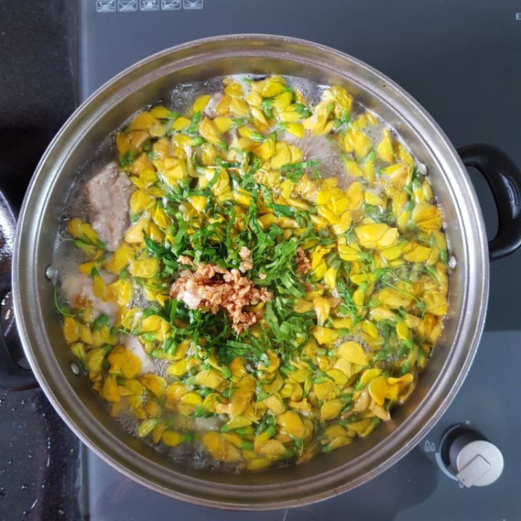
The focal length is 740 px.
What's the biggest dimension of the cooked fish chunk near column 109, row 204 (inches)?
approx. 2 inches

Do you know how wide the pot rim near column 116, row 454 is (inches)?
approx. 11 inches

I'd like the distance from the camera to the cooked fish chunk near column 109, row 204. Measure in inches.
approx. 18 inches

